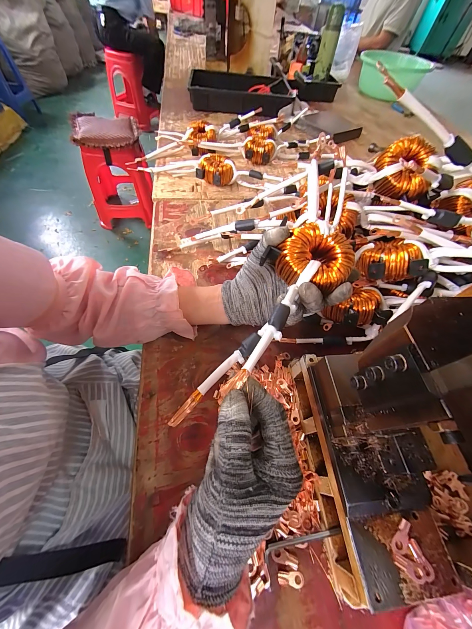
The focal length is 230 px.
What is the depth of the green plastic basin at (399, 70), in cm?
103.1
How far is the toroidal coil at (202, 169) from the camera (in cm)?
56.0
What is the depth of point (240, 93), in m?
0.83
